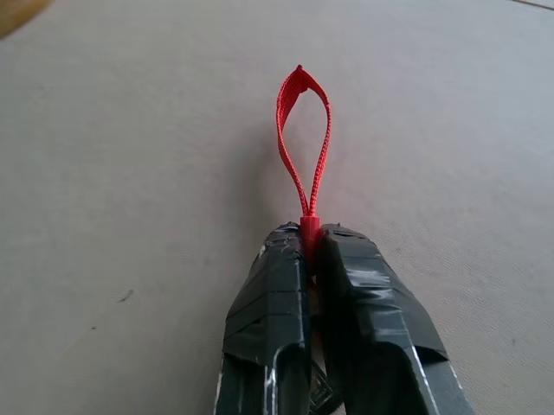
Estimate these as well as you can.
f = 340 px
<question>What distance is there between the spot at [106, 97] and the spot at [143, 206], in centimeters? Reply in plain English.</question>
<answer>Close to 6.0 centimetres.</answer>
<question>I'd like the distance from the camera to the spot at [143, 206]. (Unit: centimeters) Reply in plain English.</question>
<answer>I'd say 11.6 centimetres.</answer>
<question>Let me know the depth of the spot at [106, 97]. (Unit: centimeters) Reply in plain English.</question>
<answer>14.3 centimetres, roughly.</answer>
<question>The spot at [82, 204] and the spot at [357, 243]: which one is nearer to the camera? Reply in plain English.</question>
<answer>I'd say the spot at [357, 243].</answer>
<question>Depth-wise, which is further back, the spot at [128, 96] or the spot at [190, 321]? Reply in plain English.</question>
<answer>The spot at [128, 96] is further.</answer>
